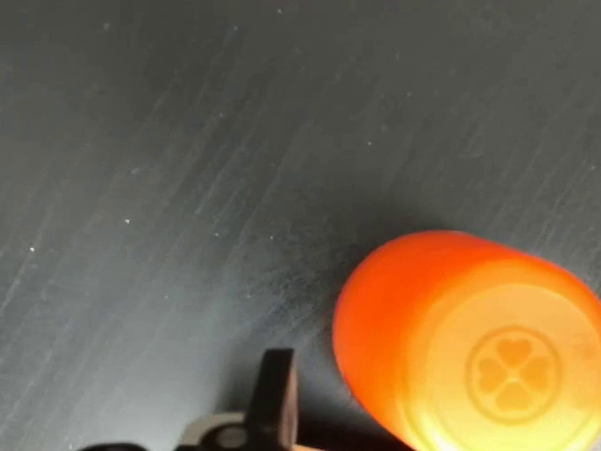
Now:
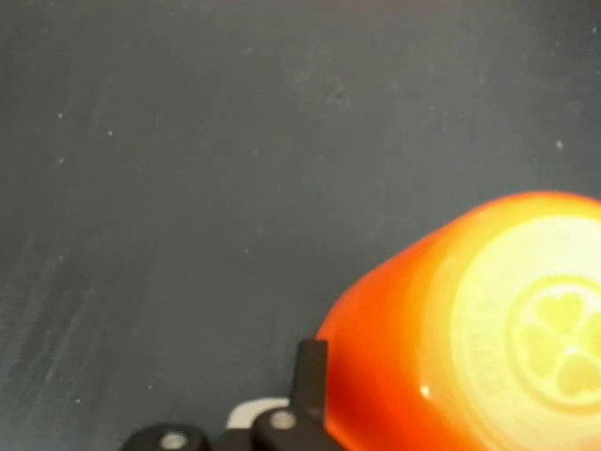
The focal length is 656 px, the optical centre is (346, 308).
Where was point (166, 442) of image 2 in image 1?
on the gripper
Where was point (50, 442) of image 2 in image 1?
[193, 261]
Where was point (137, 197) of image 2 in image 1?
[293, 76]
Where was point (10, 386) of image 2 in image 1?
[170, 211]
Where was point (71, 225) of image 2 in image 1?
[237, 89]
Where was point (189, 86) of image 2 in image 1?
out of view
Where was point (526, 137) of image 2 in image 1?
out of view
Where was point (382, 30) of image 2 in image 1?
out of view
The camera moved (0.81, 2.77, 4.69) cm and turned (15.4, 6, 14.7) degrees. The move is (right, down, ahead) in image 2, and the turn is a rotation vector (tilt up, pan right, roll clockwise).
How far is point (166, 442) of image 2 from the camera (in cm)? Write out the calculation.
Same point in image 1: it moves with the camera, so can't triangulate
Depth ≈ 11.0 cm
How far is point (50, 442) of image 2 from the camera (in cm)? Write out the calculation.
Same point in image 1: (193, 261)
Lens distortion: small
With the camera's turn undone = (193, 261) rotated by (-15.4, -6, -14.7) degrees = (130, 491)
Shift in x = 130 - 50 = 80 px
Pixels from centre = 130 - 346 = -216 px
Depth = (focal length × move right - pixels from centre × move ahead) / shift = (656 × 0.81 - (-216) × 4.69) / 80 = (531.36 - (-1013.04)) / 80 = 1544.4 / 80 = 19.3 cm
